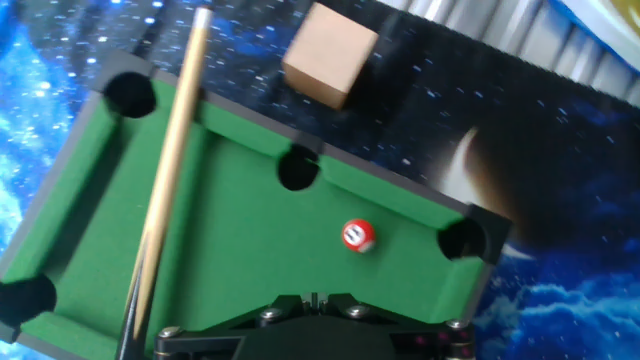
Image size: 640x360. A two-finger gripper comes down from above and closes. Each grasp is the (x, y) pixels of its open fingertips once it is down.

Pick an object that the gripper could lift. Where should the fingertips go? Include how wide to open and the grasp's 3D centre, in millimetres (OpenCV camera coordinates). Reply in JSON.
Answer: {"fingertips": [[347, 262], [365, 207]], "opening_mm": 46, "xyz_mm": [27, 46, 355]}

